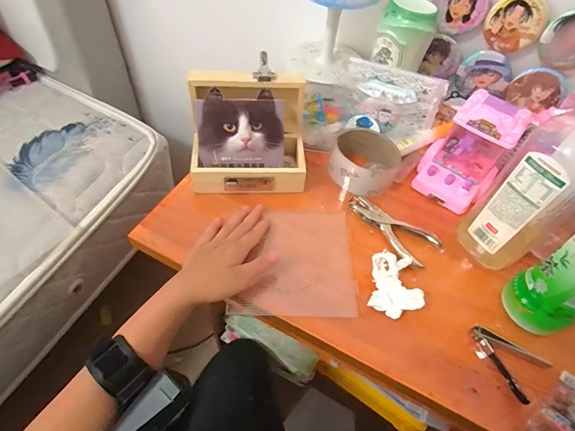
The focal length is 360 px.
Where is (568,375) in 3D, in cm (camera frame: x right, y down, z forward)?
(28.7, 16.4, 36.3)

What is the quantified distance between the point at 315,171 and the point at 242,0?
20.97 inches

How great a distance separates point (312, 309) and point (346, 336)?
45mm

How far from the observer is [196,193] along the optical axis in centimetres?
46.8

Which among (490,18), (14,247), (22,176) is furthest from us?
(22,176)

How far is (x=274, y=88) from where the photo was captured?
0.434 metres

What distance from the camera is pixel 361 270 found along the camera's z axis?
41.9 centimetres

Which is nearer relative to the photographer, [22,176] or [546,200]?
[546,200]

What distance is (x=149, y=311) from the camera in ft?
1.109

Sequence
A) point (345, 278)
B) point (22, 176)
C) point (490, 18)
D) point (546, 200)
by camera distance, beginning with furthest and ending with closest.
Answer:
point (22, 176), point (490, 18), point (345, 278), point (546, 200)

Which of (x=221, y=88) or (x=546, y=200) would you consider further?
(x=221, y=88)

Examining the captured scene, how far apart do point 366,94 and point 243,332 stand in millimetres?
509

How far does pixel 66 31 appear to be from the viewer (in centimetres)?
86.3

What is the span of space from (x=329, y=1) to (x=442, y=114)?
0.229 metres

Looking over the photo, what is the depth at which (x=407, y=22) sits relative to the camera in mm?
458

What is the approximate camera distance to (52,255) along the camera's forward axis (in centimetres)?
60.4

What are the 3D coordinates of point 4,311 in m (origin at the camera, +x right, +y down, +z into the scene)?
(-0.442, 0.149, 0.555)

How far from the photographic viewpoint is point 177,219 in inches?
17.94

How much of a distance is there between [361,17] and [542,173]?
15.16 inches

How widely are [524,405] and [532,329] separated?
7.8 centimetres

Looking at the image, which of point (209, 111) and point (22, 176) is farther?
point (22, 176)

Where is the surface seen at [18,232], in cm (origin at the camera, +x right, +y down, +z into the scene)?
(-47.2, 3.0, 62.5)

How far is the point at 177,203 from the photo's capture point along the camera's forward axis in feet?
1.503
